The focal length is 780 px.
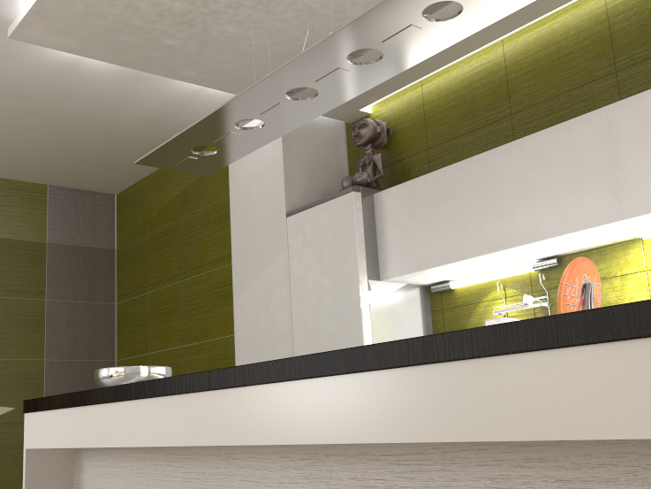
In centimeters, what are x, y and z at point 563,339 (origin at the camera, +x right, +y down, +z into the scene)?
(37, 15, 126)

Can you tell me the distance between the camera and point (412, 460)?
176 cm

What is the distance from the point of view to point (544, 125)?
3.53 m

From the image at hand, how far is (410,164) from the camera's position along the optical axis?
13.6ft

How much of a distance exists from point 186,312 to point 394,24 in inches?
125

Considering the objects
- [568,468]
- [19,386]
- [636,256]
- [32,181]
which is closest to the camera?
[568,468]

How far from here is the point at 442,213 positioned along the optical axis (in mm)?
3487

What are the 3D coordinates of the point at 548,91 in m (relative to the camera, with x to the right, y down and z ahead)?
(0.98, -0.67, 3.53)

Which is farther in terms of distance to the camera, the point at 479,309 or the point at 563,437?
the point at 479,309

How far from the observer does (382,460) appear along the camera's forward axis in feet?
6.00

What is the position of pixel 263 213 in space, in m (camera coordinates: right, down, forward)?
(-0.34, -0.17, 4.33)

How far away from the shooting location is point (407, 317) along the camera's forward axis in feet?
12.5

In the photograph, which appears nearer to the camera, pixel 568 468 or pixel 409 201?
pixel 568 468

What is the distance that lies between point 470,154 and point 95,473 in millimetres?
2238

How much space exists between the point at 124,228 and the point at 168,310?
3.13 feet

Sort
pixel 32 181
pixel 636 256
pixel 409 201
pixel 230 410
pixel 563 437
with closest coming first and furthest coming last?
pixel 563 437 → pixel 230 410 → pixel 636 256 → pixel 409 201 → pixel 32 181

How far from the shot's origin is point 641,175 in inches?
110

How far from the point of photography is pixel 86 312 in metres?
5.52

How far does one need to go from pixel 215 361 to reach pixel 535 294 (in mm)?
1949

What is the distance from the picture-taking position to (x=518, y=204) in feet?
10.4

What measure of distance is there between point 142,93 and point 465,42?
1696 mm

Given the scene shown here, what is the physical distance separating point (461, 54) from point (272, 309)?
1605 mm

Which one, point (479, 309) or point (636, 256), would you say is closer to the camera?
point (636, 256)
